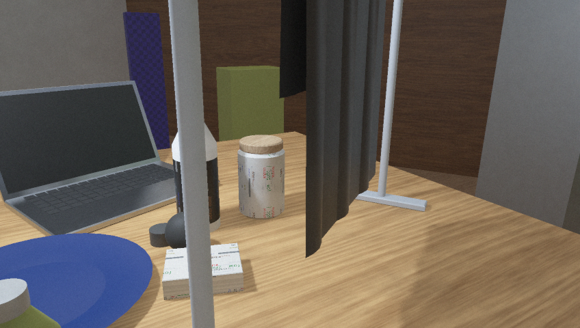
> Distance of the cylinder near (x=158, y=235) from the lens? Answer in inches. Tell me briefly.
It's 22.6 inches away.
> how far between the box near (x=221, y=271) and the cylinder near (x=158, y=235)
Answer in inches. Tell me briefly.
I get 5.8 inches.
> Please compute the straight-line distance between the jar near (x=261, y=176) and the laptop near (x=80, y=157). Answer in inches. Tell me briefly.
Close to 16.2 inches.
